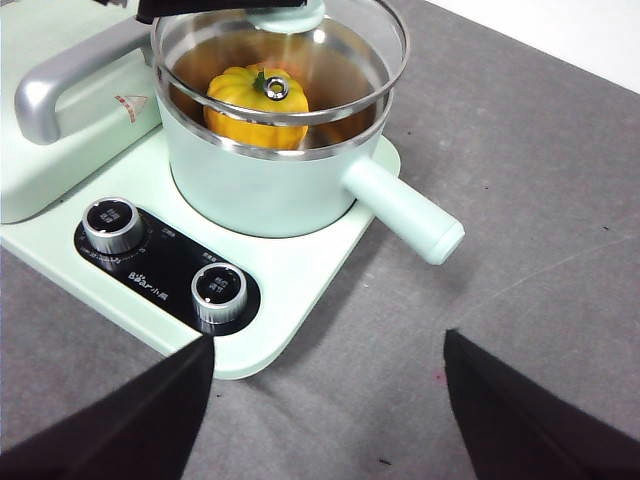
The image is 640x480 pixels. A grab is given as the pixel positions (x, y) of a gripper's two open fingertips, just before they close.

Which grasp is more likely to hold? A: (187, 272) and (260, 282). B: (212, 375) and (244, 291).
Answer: A

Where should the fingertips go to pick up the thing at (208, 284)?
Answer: [[175, 302], [263, 296]]

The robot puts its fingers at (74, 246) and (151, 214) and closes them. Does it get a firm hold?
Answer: Yes

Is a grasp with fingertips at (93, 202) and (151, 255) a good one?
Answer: Yes

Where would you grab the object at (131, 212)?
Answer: [[91, 194], [141, 274]]

